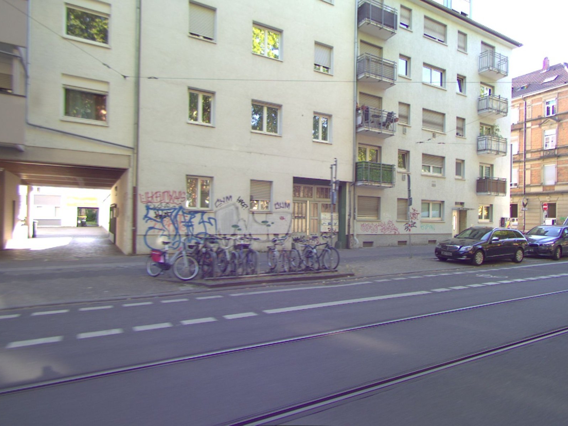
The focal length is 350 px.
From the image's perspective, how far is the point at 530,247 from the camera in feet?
54.2

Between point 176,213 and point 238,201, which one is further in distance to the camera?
point 238,201

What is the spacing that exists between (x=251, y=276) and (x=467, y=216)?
772 inches

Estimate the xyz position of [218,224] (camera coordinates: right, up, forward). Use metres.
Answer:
(-2.76, -0.45, 14.90)

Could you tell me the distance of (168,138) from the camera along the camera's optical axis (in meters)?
13.9

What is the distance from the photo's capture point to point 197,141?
568 inches

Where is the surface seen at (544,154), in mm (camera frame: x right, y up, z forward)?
(27294, 5914, 35999)

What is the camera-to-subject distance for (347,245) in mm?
18103

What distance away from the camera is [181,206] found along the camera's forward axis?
557 inches

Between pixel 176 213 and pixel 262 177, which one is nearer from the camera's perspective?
pixel 176 213

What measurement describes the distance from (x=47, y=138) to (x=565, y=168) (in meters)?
43.2

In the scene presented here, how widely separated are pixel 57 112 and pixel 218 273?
845cm

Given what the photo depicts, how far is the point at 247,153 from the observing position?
15497 millimetres

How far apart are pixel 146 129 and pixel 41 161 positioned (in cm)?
399

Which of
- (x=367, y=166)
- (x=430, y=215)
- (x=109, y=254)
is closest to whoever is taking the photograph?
(x=109, y=254)

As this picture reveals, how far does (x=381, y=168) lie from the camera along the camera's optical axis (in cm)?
1865

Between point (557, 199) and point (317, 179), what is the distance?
3181cm

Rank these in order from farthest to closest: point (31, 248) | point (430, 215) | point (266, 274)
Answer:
point (430, 215) → point (31, 248) → point (266, 274)

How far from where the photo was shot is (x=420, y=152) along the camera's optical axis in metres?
21.4

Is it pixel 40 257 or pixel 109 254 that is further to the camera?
pixel 109 254

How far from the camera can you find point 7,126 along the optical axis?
34.2ft

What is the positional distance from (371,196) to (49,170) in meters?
15.9

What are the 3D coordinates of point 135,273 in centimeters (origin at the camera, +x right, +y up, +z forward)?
(-391, -154, 933)
